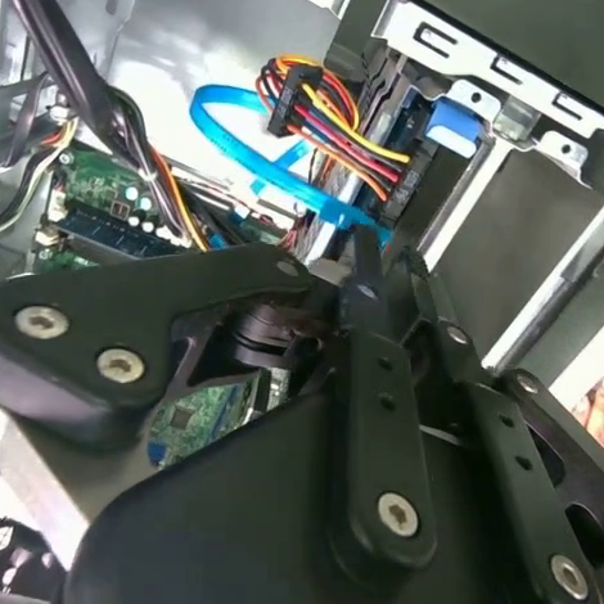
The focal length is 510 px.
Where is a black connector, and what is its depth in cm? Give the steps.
Location: (302, 73)
Edge pixels: (279, 136), (309, 65)
Span in pixels = √((309 − 279)² + (136 − 65)²) = 77 px
Actual span ≈ 2.5 cm
Distance = focal length × actual span / span in pixels = 510 × 2.5 / 77 = 16.6 cm
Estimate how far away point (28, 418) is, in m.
0.066
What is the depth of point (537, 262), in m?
0.219
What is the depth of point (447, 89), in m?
0.158
